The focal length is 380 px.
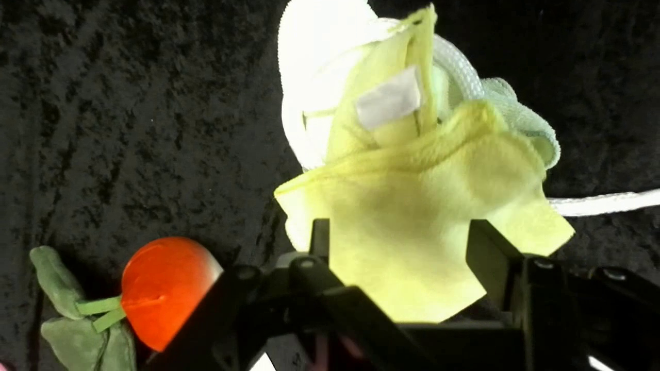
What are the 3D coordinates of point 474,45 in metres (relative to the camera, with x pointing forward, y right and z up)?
(0.282, 0.106, 0.106)

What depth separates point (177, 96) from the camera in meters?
0.304

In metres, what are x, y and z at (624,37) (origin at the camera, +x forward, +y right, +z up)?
(0.272, 0.210, 0.108)

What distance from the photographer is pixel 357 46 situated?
24.3 centimetres

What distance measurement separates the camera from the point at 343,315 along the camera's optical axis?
0.295ft

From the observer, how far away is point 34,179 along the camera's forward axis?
0.322m

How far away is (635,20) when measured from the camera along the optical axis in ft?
0.884

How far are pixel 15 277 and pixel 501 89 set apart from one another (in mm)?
431

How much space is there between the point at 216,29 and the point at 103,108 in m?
0.114

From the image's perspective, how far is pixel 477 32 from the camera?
0.920 ft

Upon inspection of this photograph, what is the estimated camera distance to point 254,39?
0.293m

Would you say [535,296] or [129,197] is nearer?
[535,296]

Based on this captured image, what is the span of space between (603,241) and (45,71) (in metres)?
0.464

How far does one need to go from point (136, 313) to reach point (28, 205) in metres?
0.164

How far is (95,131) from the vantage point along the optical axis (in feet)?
1.026

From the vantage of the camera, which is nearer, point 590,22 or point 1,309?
point 590,22

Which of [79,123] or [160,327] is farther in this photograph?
[79,123]
